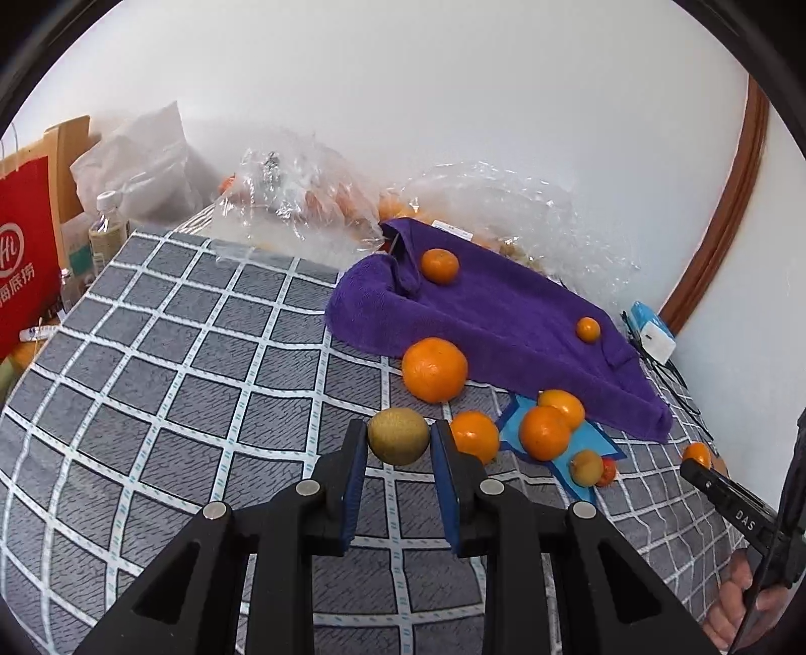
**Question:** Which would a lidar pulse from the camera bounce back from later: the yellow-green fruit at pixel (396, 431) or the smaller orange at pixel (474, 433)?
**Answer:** the smaller orange

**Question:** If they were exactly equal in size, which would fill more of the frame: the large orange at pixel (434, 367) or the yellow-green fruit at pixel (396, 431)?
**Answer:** the yellow-green fruit

